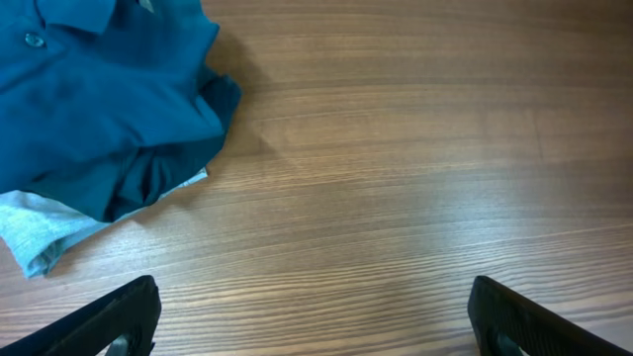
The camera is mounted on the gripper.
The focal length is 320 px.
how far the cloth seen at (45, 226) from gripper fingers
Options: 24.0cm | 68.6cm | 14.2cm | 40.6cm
40.6cm
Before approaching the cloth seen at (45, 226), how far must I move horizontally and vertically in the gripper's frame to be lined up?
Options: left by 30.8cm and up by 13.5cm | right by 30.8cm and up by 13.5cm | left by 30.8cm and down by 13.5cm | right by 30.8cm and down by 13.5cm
left by 30.8cm and down by 13.5cm
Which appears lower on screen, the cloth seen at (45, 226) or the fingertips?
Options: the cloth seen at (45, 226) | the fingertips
the fingertips
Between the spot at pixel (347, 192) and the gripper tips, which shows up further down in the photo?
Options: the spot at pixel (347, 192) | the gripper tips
the gripper tips
